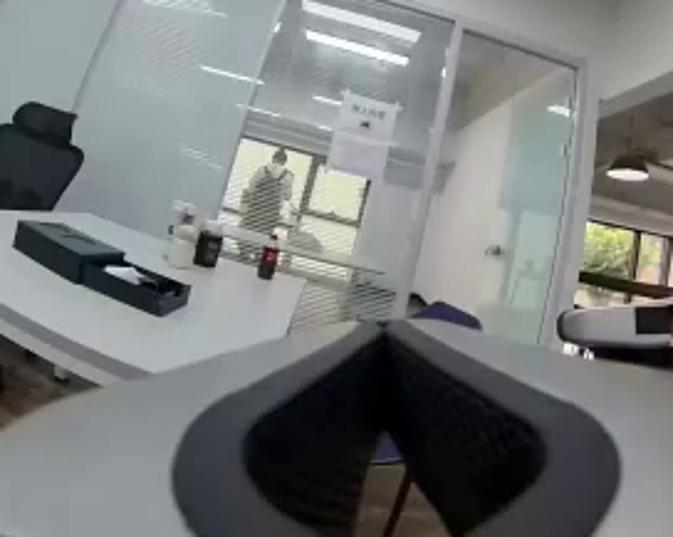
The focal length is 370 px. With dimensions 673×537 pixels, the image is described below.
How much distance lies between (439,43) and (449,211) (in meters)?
1.067

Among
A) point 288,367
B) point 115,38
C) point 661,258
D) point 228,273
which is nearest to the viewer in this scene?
point 288,367

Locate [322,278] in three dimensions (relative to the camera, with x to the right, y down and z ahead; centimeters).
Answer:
(-7.6, 5.8, 216.7)

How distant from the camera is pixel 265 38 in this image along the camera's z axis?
1915 millimetres

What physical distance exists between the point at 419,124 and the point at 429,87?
249 mm

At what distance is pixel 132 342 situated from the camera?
25.15 inches

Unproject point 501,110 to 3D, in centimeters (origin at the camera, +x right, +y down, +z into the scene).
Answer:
(106.7, -96.5, 209.3)

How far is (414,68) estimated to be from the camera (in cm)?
197.2

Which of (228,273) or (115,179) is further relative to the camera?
(115,179)

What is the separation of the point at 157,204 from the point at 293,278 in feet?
3.626

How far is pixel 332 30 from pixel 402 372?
231.4 cm

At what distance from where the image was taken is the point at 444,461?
93 millimetres

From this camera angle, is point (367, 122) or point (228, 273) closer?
point (228, 273)

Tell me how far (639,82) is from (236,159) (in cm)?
266.0

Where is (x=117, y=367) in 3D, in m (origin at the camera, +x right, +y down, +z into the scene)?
(-0.335, 0.170, 0.569)

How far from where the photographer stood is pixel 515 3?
1897 mm

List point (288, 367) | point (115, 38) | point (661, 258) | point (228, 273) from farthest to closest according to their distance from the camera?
point (661, 258) → point (115, 38) → point (228, 273) → point (288, 367)

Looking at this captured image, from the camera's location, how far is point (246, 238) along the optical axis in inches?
83.25

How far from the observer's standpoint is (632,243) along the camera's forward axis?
3.563 m

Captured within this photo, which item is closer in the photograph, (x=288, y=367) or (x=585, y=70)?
(x=288, y=367)

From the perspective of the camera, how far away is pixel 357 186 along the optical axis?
2.089 meters

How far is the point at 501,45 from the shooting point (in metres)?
2.002

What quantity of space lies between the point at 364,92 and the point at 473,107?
716 millimetres
